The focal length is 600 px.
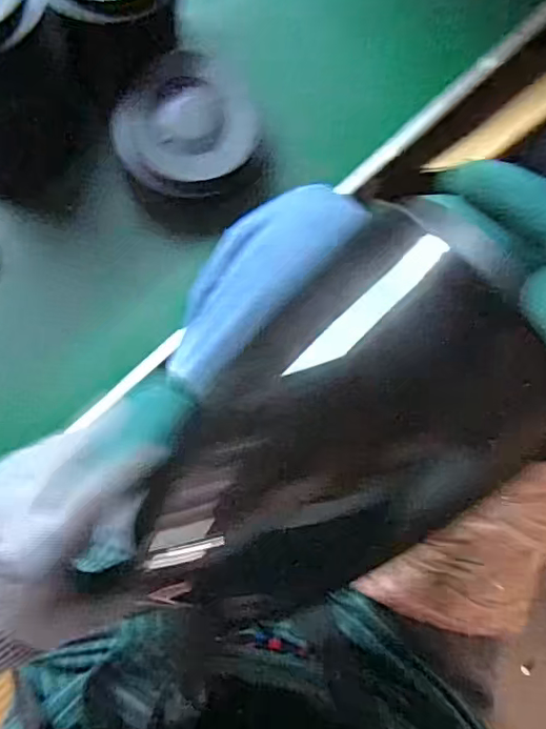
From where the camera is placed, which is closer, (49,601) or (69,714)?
(49,601)

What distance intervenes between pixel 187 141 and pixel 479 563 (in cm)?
39.0

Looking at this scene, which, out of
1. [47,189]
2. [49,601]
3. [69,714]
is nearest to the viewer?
[49,601]

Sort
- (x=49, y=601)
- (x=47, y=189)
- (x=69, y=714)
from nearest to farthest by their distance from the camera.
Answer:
(x=49, y=601) < (x=69, y=714) < (x=47, y=189)

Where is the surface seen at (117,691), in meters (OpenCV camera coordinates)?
(-0.099, 0.206, 0.364)

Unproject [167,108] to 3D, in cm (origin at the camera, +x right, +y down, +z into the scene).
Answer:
(-8.9, -20.9, 49.7)

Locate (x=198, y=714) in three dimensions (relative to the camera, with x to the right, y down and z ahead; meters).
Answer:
(-0.046, 0.209, 0.348)

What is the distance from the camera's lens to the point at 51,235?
0.51 m

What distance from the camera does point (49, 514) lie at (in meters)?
0.24

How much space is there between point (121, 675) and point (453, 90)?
564 mm

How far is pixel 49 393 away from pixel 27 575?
0.29 metres

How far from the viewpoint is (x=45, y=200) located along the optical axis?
506 millimetres

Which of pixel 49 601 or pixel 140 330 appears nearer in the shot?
pixel 49 601

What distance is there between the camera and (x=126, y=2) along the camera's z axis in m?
0.45

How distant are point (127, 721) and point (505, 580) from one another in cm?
26.8

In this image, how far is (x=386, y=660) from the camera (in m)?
0.43

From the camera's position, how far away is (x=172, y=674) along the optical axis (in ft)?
1.17

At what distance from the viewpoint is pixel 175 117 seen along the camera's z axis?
1.633 ft

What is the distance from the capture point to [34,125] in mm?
475

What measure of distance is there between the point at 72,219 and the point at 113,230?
0.120ft

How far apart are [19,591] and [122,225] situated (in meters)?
0.35

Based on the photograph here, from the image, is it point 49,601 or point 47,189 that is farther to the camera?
point 47,189

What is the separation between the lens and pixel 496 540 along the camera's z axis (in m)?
0.42
